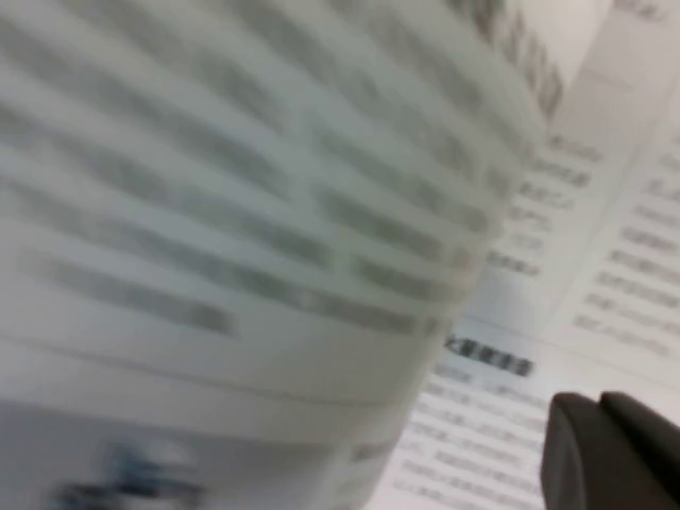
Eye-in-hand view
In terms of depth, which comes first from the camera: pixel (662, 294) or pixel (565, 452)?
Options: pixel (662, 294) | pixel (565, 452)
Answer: pixel (565, 452)
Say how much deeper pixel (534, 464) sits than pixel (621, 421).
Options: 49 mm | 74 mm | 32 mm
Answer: 49 mm
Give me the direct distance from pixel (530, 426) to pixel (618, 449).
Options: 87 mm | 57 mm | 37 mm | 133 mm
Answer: 57 mm
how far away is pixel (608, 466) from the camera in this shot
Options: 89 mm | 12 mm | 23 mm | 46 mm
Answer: 89 mm
